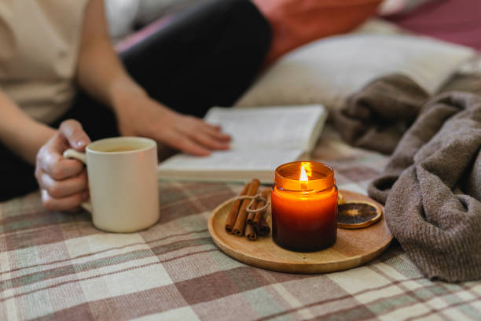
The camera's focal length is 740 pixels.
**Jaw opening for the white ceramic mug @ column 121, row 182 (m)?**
0.075 m.

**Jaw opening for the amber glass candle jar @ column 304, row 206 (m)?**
0.065 m.

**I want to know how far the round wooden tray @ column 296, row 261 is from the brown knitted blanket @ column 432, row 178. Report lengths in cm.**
17.6 cm.

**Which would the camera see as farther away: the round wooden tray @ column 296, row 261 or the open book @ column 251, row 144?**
The open book.

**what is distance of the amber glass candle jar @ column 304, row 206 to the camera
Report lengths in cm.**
73.4 cm.

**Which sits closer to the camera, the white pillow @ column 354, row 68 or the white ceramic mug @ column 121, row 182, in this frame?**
The white ceramic mug.

